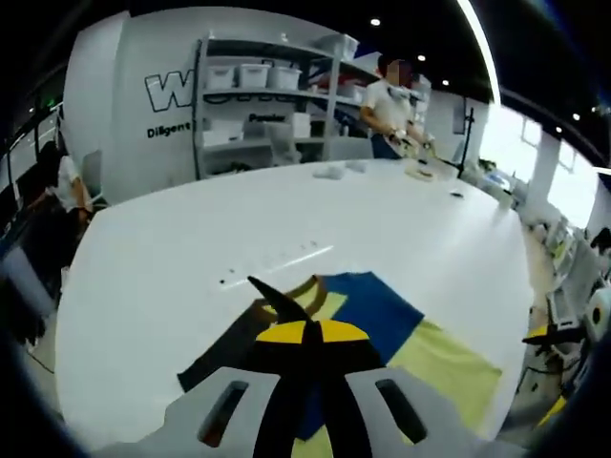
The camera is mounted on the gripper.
The distance between the camera and the person at (389, 105) comes out to one hundred twenty-six centimetres.
The straight-line distance between the person at (389, 105) and the shirt at (449, 367) is one hundred sixty-two centimetres.
A straight line from the point at (252, 73) to the point at (165, 171) would be one hundred forty-four centimetres long.
From where the picture was taken, the shirt at (449, 367) is about twenty-one centimetres away.
